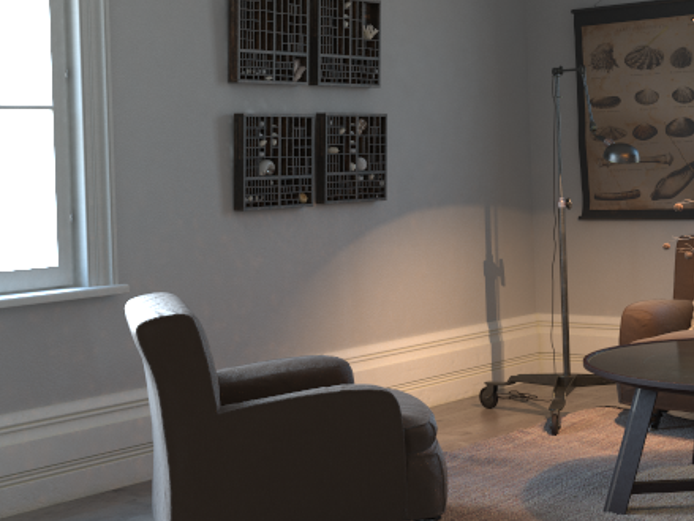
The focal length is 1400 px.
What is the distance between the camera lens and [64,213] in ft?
17.2

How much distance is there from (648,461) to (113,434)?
206 cm

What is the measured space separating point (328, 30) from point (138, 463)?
214 centimetres

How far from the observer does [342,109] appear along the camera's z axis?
6497 mm

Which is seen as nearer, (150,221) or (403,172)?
(150,221)

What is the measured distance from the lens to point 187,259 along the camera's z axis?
5709 millimetres

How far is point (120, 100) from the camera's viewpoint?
5401mm

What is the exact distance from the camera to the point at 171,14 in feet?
18.4

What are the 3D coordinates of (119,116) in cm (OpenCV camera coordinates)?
(-89, -56, 539)

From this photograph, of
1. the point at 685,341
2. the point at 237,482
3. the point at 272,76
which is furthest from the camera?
the point at 272,76

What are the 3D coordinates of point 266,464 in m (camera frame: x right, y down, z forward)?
(-0.23, 0.59, 4.06)

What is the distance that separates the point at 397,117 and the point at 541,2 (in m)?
1.40

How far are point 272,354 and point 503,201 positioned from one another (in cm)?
202

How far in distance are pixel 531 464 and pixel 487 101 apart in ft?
8.53

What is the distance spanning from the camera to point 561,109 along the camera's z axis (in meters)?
7.69

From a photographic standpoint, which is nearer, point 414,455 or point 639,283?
point 414,455

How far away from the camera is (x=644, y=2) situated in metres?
7.29

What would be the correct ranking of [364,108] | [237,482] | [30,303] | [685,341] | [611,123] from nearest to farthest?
1. [237,482]
2. [30,303]
3. [685,341]
4. [364,108]
5. [611,123]

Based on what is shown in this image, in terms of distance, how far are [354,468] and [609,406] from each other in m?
2.82

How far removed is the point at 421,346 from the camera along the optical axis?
6.98 metres

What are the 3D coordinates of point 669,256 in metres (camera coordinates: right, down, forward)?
(1.66, -0.03, 7.38)

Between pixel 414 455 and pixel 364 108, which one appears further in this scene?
pixel 364 108

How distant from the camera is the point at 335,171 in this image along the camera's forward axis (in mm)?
6362
